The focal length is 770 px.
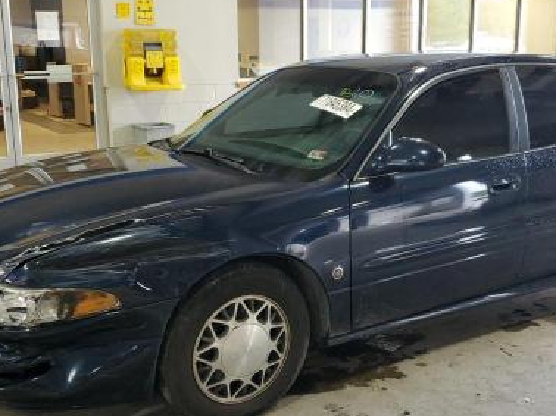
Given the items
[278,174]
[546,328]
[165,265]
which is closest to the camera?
[165,265]

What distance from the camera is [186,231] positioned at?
314 cm

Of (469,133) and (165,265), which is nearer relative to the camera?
(165,265)

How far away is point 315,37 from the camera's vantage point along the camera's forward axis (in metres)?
10.9

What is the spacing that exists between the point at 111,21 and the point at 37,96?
1207 millimetres

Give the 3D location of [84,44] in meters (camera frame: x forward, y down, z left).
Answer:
(9.23, -1.91, 2.26)

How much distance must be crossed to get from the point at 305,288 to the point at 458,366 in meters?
1.08

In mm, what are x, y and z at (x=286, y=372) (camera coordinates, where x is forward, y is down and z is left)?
(3446, 746, -37)

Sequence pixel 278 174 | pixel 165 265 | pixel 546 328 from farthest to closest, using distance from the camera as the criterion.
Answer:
1. pixel 546 328
2. pixel 278 174
3. pixel 165 265

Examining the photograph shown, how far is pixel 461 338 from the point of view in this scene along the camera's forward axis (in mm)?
4336

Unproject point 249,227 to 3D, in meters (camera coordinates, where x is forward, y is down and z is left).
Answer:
(3.24, 0.08, 0.12)

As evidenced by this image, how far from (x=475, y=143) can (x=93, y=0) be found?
638cm

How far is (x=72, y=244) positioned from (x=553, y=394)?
2366mm

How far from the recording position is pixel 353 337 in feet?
12.0

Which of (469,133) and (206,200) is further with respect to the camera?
(469,133)

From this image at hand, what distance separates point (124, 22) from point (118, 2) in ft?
0.78

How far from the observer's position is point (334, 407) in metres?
3.53

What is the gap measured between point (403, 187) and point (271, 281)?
2.70 ft

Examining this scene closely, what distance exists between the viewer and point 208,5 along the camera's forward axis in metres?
9.57

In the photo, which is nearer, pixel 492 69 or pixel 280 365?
pixel 280 365

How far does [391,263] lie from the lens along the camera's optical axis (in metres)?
3.63

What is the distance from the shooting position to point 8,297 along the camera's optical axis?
2.90m

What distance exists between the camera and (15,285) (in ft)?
9.51
